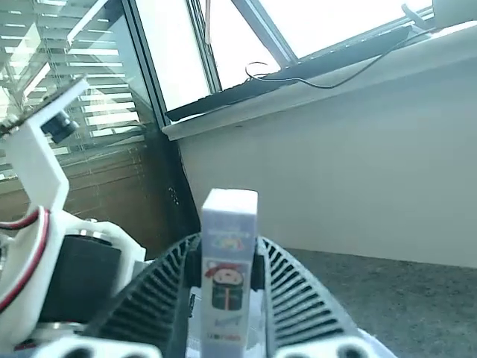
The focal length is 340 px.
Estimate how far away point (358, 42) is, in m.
0.383
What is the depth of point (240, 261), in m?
0.111
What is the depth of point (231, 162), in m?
0.622
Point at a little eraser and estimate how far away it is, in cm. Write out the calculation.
Pixel: (229, 216)
Edge pixels: (201, 273), (251, 273)
Size in the image = 251 - 201 = 50 px
Actual size ≈ 1.7 cm
Distance = focal length × actual size / size in the image = 340 × 1.7 / 50 = 11.6 cm
